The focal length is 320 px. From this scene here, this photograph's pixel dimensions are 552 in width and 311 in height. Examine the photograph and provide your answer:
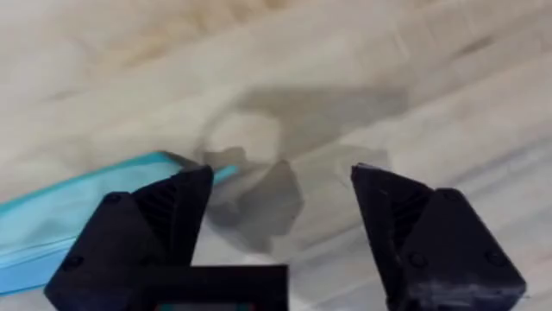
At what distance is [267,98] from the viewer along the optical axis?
0.311 m

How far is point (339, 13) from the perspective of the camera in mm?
311

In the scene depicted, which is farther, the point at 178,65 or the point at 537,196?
the point at 537,196

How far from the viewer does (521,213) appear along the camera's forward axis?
32.8 centimetres

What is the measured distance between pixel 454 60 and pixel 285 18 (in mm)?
177

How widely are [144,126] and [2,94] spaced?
13.5 cm

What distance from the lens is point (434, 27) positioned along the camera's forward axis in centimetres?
31.7

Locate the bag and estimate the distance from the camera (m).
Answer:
[52,215], 0.238 m

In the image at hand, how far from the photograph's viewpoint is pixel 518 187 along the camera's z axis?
1.075 ft

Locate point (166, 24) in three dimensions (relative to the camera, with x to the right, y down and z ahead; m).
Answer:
(-0.109, -0.121, 0.302)

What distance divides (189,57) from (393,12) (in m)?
0.207

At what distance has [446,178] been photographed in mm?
324

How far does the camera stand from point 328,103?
31.4cm

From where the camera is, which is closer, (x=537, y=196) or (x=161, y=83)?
(x=161, y=83)

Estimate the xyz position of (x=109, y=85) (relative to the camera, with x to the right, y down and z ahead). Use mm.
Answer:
(-164, -63, 302)

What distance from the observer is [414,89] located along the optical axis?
318mm

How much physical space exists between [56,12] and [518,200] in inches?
19.45
